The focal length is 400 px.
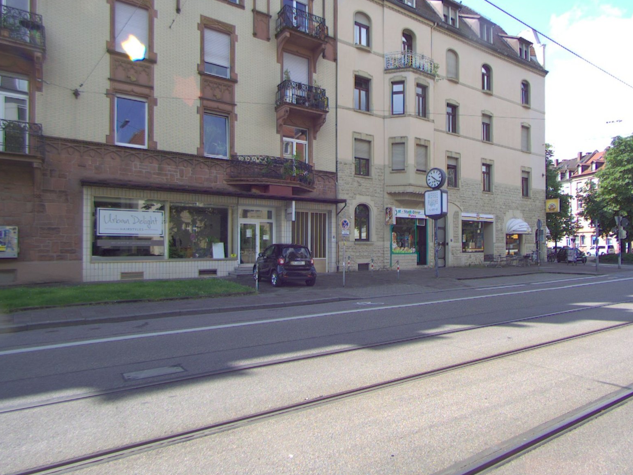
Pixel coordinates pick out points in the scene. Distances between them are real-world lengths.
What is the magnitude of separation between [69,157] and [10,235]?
323cm

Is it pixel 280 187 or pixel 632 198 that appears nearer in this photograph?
pixel 280 187

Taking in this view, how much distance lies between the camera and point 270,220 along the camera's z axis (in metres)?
20.0

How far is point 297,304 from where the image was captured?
36.4 ft

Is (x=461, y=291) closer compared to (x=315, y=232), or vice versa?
(x=461, y=291)

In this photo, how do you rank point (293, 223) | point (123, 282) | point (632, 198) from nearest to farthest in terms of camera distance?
point (123, 282)
point (293, 223)
point (632, 198)

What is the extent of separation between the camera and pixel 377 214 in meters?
22.9

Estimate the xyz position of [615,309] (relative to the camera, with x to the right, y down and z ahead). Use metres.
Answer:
(6.87, 1.59, 9.08)

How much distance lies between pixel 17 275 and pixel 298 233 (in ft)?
37.3

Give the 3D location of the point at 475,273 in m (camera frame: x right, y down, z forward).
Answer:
(8.29, 1.81, 20.76)

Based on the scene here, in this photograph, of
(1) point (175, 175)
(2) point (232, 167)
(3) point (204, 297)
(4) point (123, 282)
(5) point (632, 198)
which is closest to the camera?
(3) point (204, 297)

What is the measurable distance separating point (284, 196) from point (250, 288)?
25.1 ft

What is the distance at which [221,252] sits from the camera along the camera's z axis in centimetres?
1814

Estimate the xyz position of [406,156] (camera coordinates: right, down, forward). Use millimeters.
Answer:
(5150, -4444, 22787)

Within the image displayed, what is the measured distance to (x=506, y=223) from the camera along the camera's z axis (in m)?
29.6

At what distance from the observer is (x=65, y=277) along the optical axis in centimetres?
1475

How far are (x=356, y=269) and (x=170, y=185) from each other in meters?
10.3

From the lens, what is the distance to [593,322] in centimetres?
771

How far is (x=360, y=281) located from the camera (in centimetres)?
1612

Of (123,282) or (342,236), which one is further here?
(342,236)

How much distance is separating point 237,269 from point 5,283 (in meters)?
8.01

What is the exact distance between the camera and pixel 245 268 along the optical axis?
17931 millimetres

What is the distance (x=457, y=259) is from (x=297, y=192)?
13358 mm
